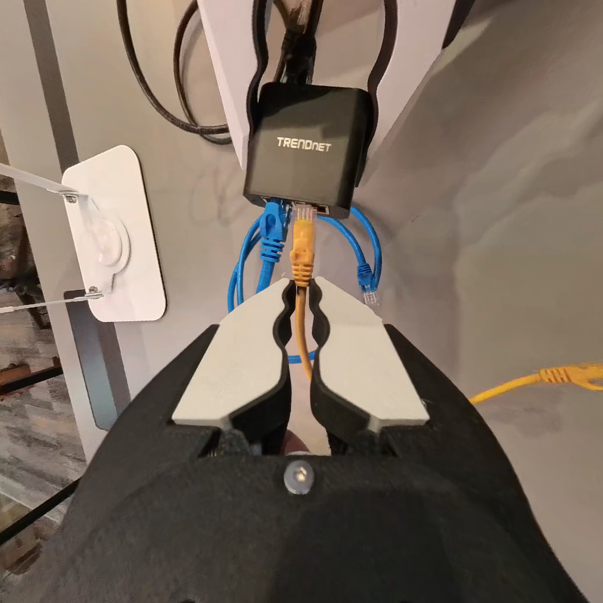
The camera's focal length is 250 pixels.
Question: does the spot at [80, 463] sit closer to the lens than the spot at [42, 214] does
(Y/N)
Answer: N

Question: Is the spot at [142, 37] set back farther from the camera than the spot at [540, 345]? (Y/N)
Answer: Y

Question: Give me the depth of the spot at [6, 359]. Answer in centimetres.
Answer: 213.6 centimeters

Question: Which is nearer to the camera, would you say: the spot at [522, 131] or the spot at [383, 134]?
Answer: the spot at [383, 134]

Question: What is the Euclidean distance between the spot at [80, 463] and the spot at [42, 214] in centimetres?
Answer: 246.2 centimeters

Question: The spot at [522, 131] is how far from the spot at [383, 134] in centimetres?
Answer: 13.8 centimeters

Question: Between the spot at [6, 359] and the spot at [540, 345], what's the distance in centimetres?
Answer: 333.8 centimeters

